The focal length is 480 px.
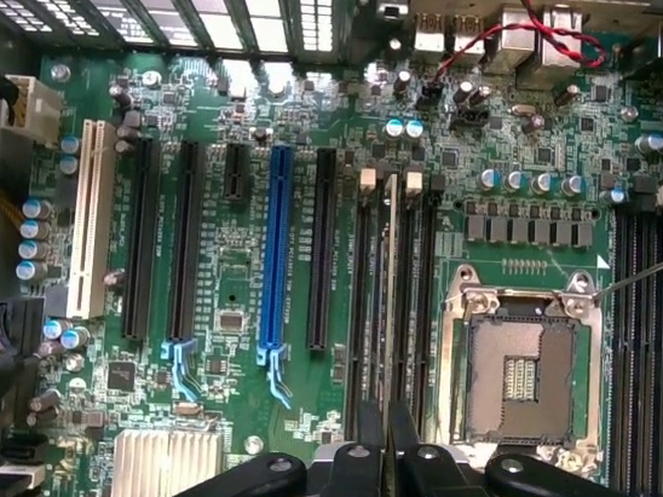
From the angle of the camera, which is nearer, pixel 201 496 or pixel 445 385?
pixel 201 496

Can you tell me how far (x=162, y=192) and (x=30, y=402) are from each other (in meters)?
0.105

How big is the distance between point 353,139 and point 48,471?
8.00 inches

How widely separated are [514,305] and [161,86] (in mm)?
194

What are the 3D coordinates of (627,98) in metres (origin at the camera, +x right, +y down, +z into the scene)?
(0.144, -0.073, 0.225)

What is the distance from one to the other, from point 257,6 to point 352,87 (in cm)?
6.1

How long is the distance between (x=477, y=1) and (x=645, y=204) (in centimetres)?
11.4

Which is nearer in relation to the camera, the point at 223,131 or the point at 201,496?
the point at 201,496

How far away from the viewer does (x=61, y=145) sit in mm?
217

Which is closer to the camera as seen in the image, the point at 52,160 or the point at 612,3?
the point at 612,3

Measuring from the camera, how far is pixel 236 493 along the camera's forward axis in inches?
3.30

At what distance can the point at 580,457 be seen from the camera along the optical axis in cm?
21.6

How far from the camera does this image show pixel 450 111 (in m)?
0.224

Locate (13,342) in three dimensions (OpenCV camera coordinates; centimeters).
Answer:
(-13.0, 3.9, 19.8)

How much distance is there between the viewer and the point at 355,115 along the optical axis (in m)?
0.224

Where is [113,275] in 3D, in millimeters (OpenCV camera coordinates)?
(-96, 12, 212)

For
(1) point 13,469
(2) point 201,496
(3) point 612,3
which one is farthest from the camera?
(1) point 13,469

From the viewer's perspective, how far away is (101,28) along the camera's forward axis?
20.2 centimetres

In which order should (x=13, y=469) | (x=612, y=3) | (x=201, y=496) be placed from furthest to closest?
(x=13, y=469) > (x=612, y=3) > (x=201, y=496)

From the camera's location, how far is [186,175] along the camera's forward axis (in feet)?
0.705

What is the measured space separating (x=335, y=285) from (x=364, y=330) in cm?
2.4

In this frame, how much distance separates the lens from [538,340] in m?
0.219

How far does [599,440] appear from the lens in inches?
8.60
